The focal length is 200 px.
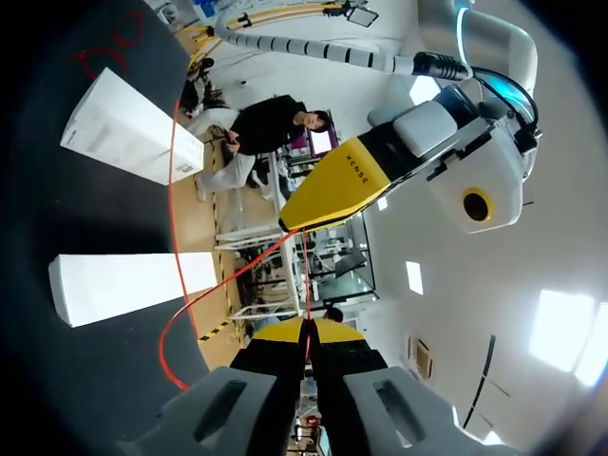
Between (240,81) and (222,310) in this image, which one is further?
(240,81)

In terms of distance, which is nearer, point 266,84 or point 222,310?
point 222,310

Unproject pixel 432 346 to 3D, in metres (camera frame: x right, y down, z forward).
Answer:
(2.073, 1.907, 2.494)

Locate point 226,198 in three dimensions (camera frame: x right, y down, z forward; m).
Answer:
(-1.014, -0.425, 2.292)

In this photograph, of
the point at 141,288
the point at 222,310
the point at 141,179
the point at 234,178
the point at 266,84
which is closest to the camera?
the point at 141,288

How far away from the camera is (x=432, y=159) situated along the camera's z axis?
80mm

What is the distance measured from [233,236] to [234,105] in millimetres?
2108

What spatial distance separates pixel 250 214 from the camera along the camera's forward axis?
3.112 meters

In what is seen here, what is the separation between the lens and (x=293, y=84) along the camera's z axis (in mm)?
2333

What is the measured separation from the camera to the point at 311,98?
9.010ft

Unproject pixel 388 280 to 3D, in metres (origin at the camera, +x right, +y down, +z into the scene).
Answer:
(2.030, 1.236, 4.788)

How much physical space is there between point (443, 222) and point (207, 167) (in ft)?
9.626

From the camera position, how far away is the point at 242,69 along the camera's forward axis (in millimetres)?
1820

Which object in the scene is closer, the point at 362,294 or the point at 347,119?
the point at 347,119

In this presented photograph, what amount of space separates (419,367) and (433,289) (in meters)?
1.841

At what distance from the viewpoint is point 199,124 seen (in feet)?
3.624

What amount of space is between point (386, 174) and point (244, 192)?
3175mm

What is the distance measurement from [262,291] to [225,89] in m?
2.983

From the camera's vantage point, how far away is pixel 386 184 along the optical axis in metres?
0.076

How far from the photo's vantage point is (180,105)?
114.7 cm

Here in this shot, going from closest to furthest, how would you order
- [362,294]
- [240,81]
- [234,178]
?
1. [234,178]
2. [240,81]
3. [362,294]

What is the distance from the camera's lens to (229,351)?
1577mm

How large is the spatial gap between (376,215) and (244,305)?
408.4 cm
